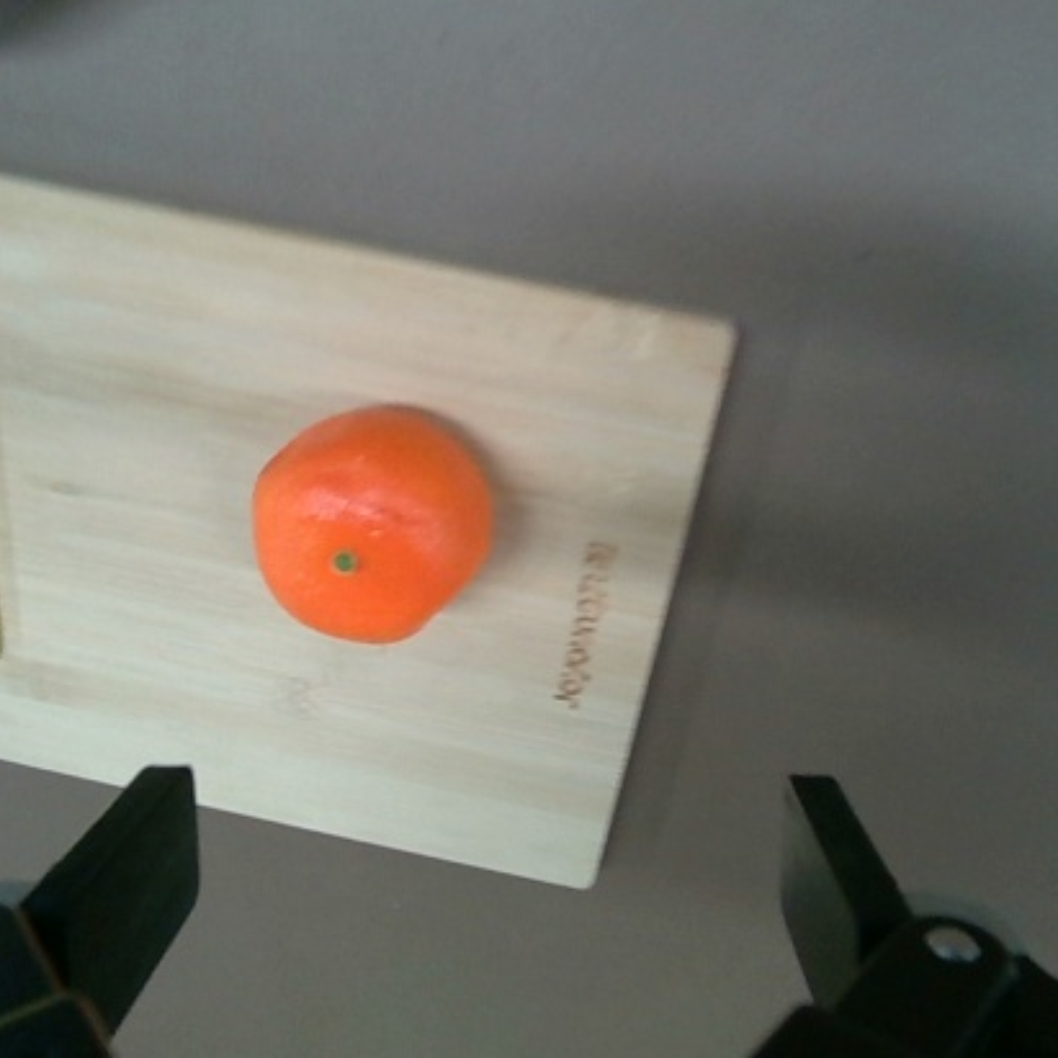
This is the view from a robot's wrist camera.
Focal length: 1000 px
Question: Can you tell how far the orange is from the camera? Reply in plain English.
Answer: About 29.4 centimetres from the camera.

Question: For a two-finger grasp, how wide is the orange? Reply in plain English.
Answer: Best guess: 7.5 centimetres.

